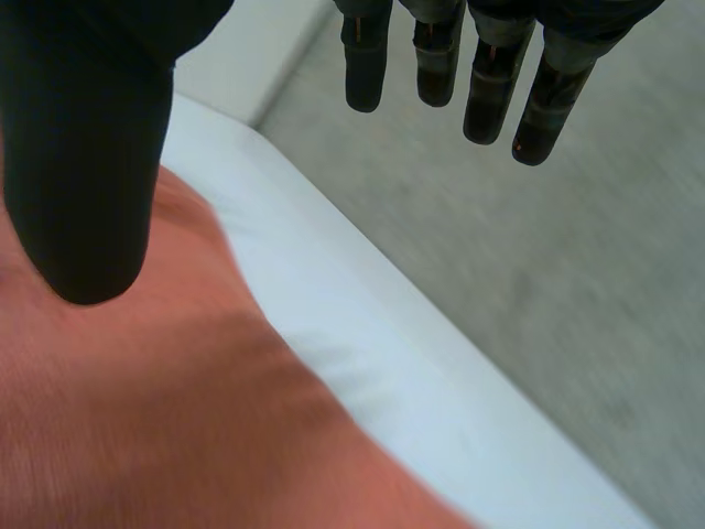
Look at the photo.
Could you estimate how far pixel [383, 213] is from the camera?
(A) 107.0 cm (B) 71.0 cm
-> (B)
Tell me the distance from the viewpoint to pixel [350, 237].
(A) 32.5 cm (B) 66.3 cm
-> (B)
If I'm looking through this camera, how far away is pixel [505, 288]?
(A) 112.0 cm (B) 60.0 cm (C) 32.1 cm
-> (B)
Pixel [350, 237] is how far from pixel [459, 364]?
(A) 12.7 cm (B) 102.1 cm (C) 25.4 cm (D) 50.9 cm
-> (C)
How far back from the lens is pixel [284, 86]?
(A) 84.7 cm (B) 154.0 cm
-> (A)
I want to know how far pixel [396, 139] is from the camera.
(A) 36.5 cm (B) 71.0 cm
-> (B)
Distance of pixel [459, 364] from the lens?
(A) 100.0 cm (B) 71.4 cm (C) 50.9 cm
-> (C)
How far off is pixel [291, 152] from whoever took this picture?
(A) 82.5 cm (B) 156.3 cm
-> (A)
